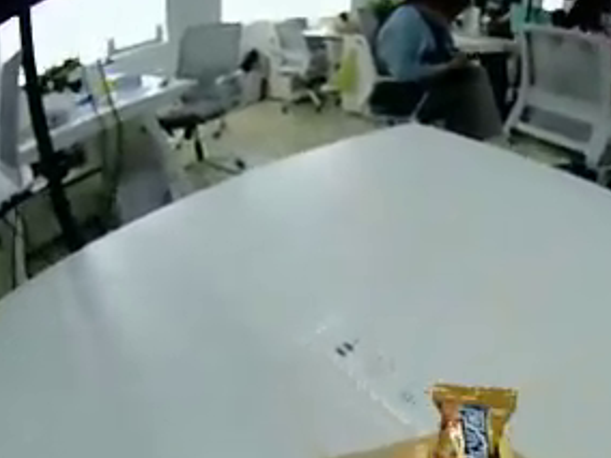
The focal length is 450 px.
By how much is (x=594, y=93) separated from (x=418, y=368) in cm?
164.3

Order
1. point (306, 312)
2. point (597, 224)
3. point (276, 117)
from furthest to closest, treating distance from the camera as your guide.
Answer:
point (276, 117)
point (597, 224)
point (306, 312)

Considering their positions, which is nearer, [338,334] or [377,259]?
[338,334]

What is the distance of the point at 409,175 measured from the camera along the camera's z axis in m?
0.768

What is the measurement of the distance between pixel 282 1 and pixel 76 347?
5.194m

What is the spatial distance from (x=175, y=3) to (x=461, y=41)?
9.758 feet

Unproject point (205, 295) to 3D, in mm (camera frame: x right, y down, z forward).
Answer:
(-119, 71, 523)

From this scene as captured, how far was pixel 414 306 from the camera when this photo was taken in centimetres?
45.5

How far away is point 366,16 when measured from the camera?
97.09 inches

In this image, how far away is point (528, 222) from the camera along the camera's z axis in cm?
59.2

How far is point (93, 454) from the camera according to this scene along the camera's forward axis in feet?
1.134

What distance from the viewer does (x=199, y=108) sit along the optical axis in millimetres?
2648

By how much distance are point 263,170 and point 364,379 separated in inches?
21.36

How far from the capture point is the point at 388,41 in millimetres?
2135

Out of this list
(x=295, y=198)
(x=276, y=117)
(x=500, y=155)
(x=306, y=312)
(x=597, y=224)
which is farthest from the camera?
(x=276, y=117)

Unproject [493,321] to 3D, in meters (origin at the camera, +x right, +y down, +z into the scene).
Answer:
(0.187, 0.091, 0.419)

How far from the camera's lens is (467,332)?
411 mm

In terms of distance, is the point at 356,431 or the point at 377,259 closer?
the point at 356,431

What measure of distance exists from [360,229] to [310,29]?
4475 millimetres

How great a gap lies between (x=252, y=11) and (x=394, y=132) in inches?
177.14

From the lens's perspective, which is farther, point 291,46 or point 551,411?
point 291,46

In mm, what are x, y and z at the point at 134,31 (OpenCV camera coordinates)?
(-1931, -2104, 4250)

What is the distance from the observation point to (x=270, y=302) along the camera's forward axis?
49.5 cm
